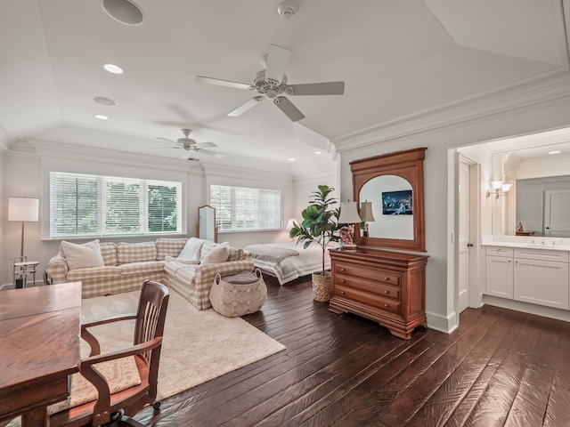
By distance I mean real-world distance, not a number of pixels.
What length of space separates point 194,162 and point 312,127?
3328mm

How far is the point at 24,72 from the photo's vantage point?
2588 millimetres

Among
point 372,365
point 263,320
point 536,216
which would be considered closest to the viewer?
point 372,365

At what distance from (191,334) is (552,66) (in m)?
4.22

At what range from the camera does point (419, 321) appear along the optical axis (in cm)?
301

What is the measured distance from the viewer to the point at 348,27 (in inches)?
80.8

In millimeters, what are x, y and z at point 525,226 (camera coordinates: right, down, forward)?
(3731, 200, 3992)

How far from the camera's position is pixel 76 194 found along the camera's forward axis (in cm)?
488

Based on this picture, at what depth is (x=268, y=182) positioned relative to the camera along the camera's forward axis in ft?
24.8

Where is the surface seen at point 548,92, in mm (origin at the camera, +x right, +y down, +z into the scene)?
(2359, -1082, 2311)

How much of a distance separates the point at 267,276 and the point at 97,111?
415 cm

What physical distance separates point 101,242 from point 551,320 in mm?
7254

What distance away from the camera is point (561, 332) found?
2.94m

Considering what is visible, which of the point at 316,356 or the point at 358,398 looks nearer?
the point at 358,398

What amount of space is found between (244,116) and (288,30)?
1966 millimetres

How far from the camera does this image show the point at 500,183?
13.2 ft

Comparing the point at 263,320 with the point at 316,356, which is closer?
the point at 316,356

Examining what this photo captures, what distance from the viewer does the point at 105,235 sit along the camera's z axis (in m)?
5.10

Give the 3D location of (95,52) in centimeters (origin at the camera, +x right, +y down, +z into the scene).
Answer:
(-177, -150, 241)

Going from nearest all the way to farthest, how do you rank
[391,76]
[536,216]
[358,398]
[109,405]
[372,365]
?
1. [109,405]
2. [358,398]
3. [372,365]
4. [391,76]
5. [536,216]

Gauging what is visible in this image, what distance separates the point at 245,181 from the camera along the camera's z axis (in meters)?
7.09

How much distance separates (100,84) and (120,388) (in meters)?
3.22

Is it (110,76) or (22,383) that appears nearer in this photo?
(22,383)
